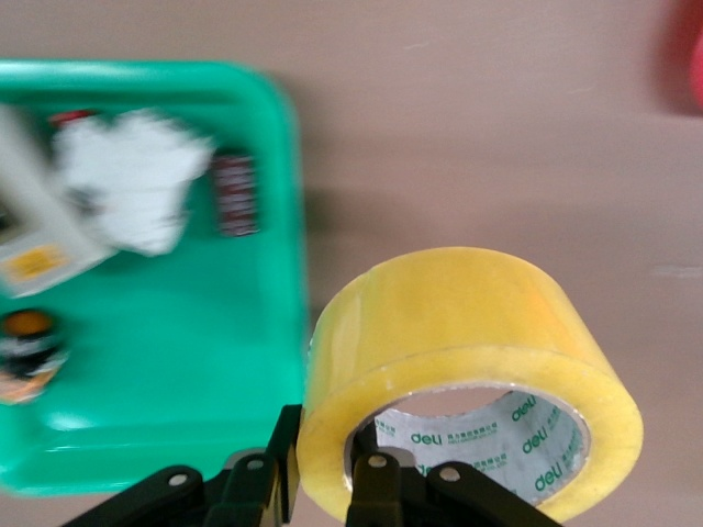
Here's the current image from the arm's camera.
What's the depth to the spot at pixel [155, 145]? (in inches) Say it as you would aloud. nine inches
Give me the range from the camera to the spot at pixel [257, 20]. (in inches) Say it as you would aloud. nine inches
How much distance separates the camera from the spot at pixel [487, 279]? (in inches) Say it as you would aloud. five inches
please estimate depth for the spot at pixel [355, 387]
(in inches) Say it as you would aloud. five inches
